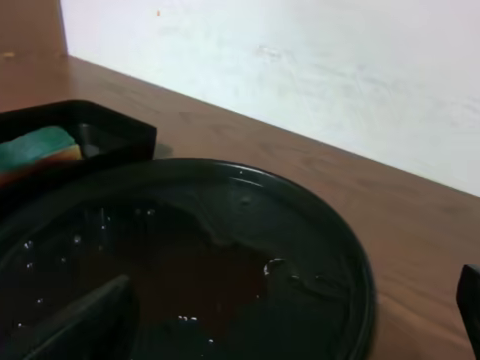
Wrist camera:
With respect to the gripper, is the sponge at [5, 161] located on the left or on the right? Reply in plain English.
To reach the sponge at [5, 161], the hand has to go left.
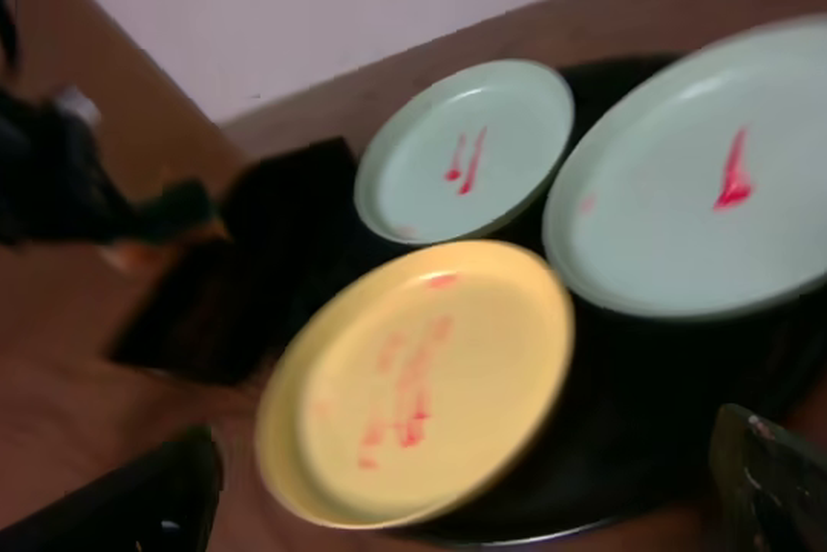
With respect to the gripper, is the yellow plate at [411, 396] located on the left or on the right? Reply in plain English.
To reach the yellow plate at [411, 396], the hand has to go left.
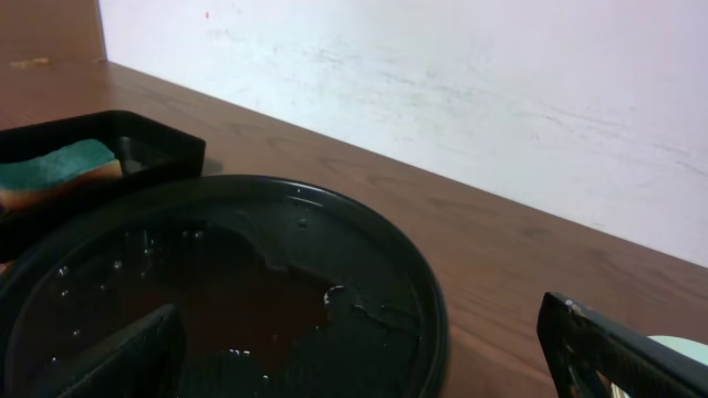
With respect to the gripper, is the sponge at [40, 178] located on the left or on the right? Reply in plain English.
To reach the sponge at [40, 178], the hand has to go left.
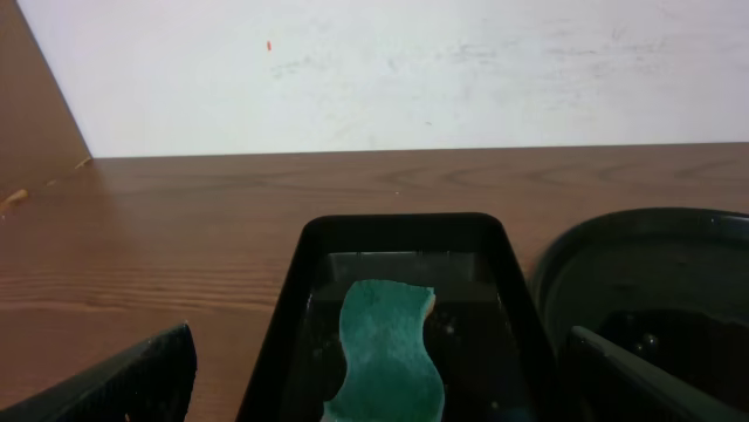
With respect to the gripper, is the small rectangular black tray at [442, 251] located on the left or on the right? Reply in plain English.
To reach the small rectangular black tray at [442, 251], the hand has to go right.
